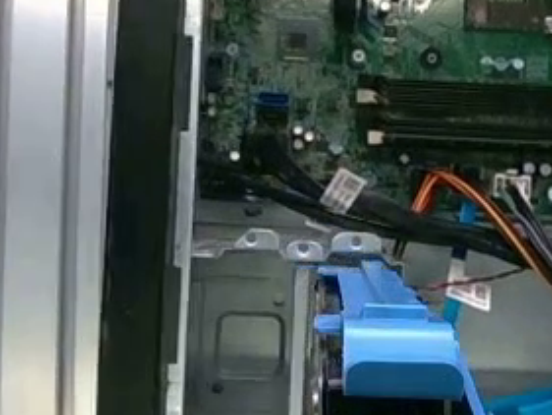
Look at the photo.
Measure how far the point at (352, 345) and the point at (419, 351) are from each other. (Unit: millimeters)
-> 10 millimetres
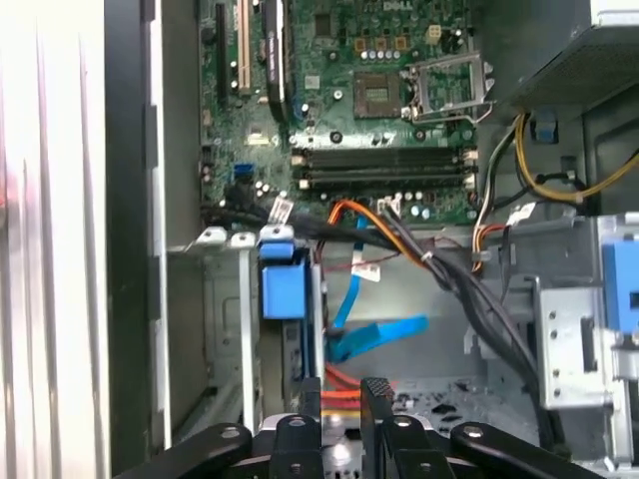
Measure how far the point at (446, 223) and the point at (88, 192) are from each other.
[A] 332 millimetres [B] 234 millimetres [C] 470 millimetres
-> A
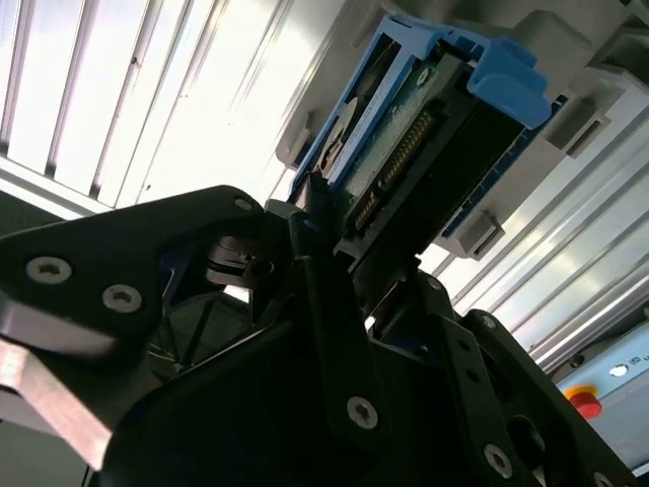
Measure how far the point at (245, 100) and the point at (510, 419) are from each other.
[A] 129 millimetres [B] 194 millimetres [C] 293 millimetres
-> C
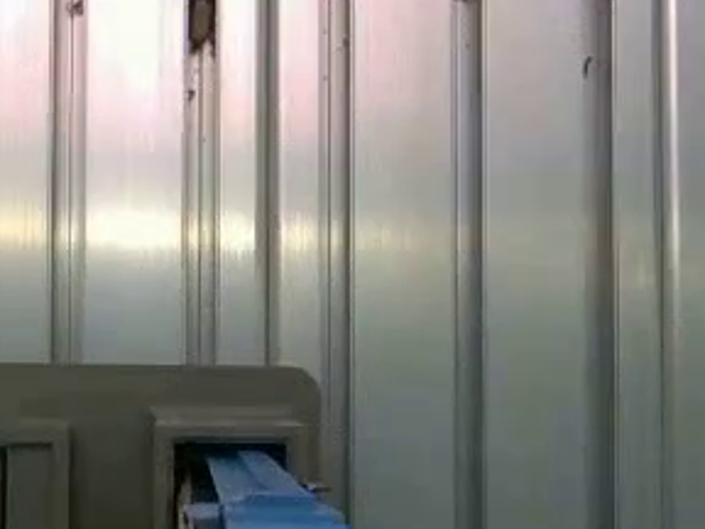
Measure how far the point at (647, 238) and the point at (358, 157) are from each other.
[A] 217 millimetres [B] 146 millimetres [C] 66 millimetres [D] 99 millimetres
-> D
